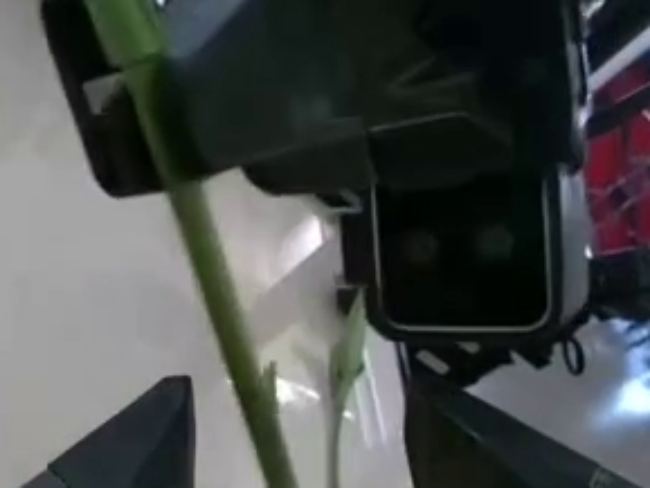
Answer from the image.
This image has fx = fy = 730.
depth reading for the spot at pixel x=79, y=273 - 0.375 meters
the spot at pixel x=273, y=131 depth value - 0.101 meters
larger camera distance the spot at pixel x=316, y=277 or the spot at pixel x=282, y=324 - The spot at pixel x=316, y=277
camera-to-spot at pixel x=244, y=5 distance - 0.102 meters
depth of the spot at pixel x=1, y=165 - 0.384 meters
distance from camera to the spot at pixel x=214, y=68 - 0.094 meters
estimated 3D distance, the spot at pixel x=282, y=324 to the spot at pixel x=1, y=165 - 0.213 meters
